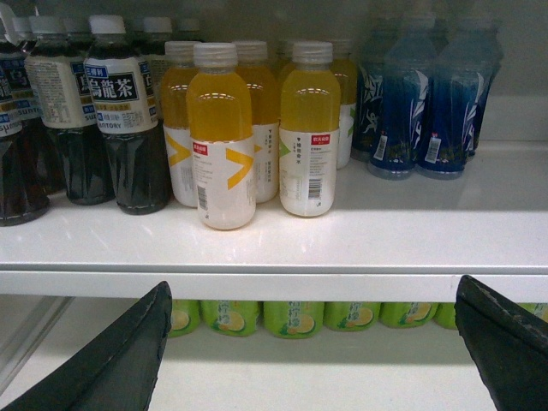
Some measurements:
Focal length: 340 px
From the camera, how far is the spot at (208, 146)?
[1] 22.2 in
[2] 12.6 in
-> 2
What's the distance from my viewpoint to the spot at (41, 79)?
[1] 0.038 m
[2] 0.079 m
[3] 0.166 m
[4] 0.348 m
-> 4
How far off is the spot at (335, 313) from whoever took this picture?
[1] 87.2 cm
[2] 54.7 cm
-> 2
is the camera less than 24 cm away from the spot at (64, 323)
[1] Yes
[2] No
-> 2
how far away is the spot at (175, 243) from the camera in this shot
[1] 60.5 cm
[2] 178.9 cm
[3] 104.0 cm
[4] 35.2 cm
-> 4
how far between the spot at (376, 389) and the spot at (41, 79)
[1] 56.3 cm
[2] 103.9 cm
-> 1
